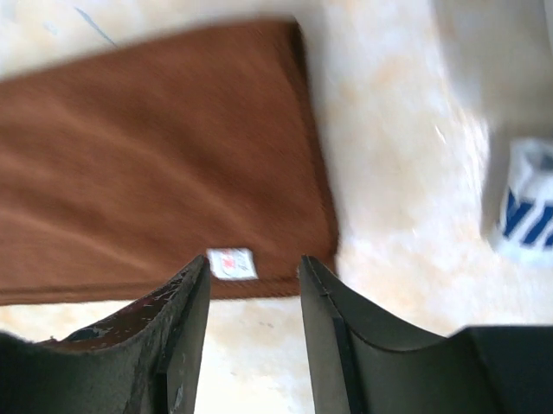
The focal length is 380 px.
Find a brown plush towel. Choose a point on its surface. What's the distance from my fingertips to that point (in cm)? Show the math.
Where the fingertips would meet: at (256, 261), depth: about 14.9 cm
Brown plush towel: at (130, 159), depth: about 21.1 cm
Forward = object depth - fingertip depth = 21.1 - 14.9 = 6.2 cm
Right of the fingertips: about -7.3 cm
Down from the fingertips: about -4.9 cm
Straight-line distance = sqrt(forward^2 + right^2 + down^2) = sqrt(6.2^2 + (-7.3)^2 + (-4.9)^2) = 10.8 cm
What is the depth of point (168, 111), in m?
0.196
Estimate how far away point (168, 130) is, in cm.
20.0
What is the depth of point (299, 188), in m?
0.193
